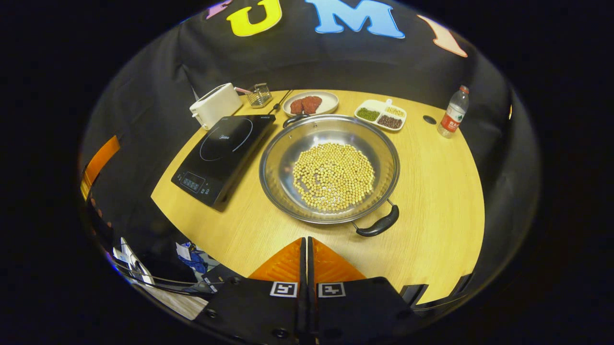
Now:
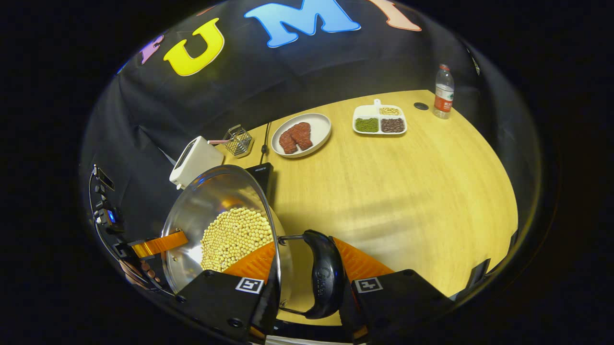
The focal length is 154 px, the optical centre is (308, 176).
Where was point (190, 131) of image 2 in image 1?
[223, 78]
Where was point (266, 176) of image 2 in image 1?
[266, 124]
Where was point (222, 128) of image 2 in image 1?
[251, 82]
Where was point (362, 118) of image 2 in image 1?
[367, 109]
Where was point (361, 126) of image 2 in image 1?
[362, 114]
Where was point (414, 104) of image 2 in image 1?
[424, 116]
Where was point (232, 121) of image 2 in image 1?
[261, 79]
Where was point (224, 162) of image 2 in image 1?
[241, 108]
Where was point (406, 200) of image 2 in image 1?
[364, 178]
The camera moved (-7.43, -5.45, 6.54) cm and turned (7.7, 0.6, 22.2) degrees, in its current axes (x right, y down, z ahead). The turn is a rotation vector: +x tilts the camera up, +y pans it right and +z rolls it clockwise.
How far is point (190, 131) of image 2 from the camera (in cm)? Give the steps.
Match in image 1: (223, 78)
Lens distortion: too large to triangulate
Estimated depth ≈ 62.0 cm
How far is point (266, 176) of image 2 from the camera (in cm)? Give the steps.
Match in image 1: (266, 124)
Lens distortion: too large to triangulate
Estimated depth ≈ 37.8 cm
